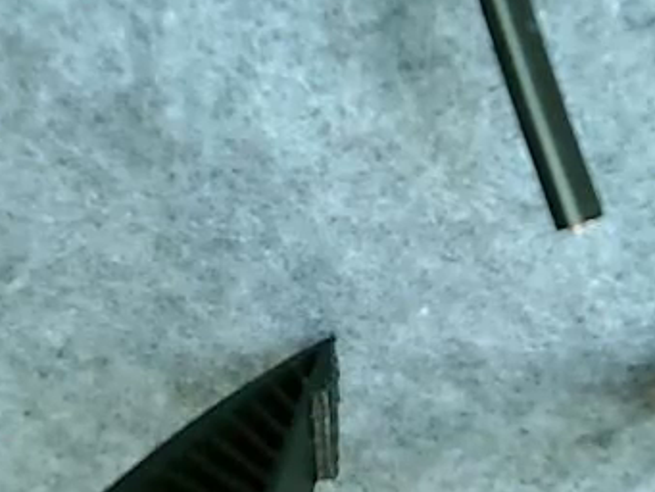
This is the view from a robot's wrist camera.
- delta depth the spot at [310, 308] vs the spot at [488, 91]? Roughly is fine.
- 2 cm
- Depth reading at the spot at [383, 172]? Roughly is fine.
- 11 cm
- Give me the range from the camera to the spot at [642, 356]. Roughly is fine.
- 11 cm
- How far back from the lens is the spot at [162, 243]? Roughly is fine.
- 12 cm
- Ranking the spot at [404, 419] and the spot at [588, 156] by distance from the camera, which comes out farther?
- the spot at [404, 419]
